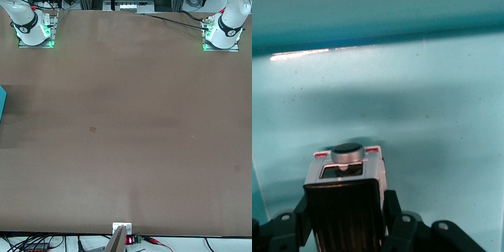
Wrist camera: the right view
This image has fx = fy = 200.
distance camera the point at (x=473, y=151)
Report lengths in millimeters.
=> 184
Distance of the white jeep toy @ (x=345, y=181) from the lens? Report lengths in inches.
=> 4.6
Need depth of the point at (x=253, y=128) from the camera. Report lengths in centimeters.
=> 15.4
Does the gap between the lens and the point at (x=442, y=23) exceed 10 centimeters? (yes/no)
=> Yes
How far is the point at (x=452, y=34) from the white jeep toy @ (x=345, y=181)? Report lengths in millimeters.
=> 133
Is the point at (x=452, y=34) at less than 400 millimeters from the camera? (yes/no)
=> Yes
